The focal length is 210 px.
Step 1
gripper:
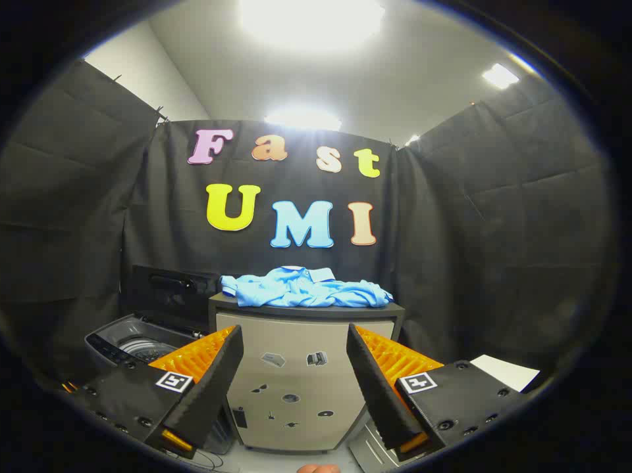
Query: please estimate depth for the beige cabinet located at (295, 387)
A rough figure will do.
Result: Approximately 36 centimeters
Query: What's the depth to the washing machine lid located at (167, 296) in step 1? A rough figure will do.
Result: Approximately 55 centimeters
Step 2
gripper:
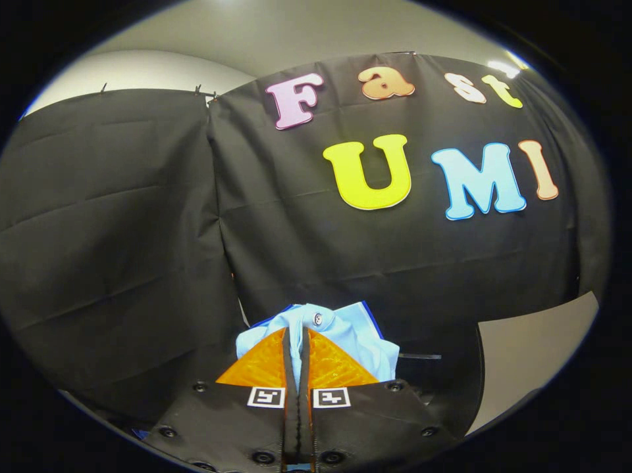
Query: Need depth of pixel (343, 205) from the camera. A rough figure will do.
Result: Approximately 78 centimeters
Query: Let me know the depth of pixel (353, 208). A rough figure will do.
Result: Approximately 77 centimeters
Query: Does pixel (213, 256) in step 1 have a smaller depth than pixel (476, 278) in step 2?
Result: No
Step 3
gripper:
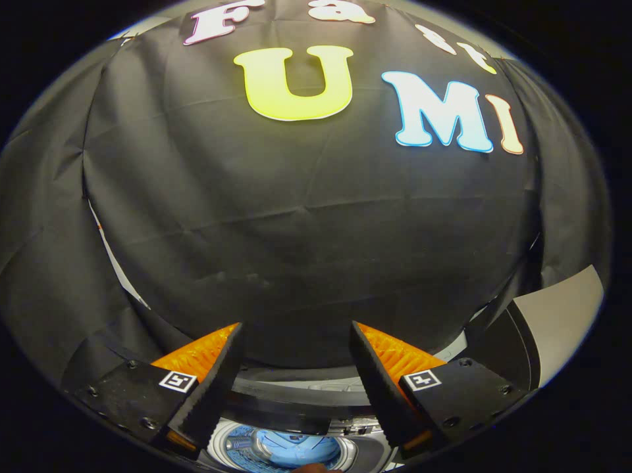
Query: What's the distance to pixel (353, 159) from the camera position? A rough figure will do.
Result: Approximately 51 centimeters
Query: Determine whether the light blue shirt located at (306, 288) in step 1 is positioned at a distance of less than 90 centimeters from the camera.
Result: Yes
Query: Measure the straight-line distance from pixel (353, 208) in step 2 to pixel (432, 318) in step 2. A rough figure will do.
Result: Approximately 60 centimeters
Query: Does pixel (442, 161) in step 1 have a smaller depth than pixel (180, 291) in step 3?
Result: No
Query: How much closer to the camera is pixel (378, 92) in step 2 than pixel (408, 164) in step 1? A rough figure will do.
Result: 57 centimeters
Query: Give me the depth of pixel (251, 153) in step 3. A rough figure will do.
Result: Approximately 47 centimeters
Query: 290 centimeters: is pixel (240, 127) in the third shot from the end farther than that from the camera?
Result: No
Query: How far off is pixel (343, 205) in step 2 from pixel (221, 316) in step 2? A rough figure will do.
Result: Approximately 70 centimeters
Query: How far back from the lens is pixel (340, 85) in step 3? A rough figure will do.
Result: Approximately 42 centimeters
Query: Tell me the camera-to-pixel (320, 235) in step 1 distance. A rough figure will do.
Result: Approximately 119 centimeters
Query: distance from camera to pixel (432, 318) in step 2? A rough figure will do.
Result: Approximately 69 centimeters
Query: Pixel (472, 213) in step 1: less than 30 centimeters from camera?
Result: No
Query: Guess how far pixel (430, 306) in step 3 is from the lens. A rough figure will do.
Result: Approximately 69 centimeters
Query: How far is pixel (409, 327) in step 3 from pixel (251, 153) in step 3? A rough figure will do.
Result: Approximately 90 centimeters
